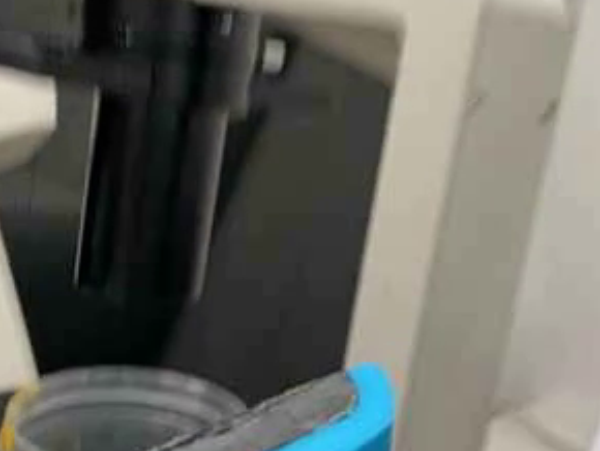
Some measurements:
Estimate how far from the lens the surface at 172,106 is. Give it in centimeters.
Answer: Around 31.5 cm
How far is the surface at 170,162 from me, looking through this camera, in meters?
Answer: Around 0.319 m
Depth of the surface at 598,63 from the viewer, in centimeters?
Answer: Around 102.7 cm
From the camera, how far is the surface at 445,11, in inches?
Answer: Around 8.7 in
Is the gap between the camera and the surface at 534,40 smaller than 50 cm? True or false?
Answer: True
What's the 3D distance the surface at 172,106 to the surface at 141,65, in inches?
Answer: Around 0.6 in
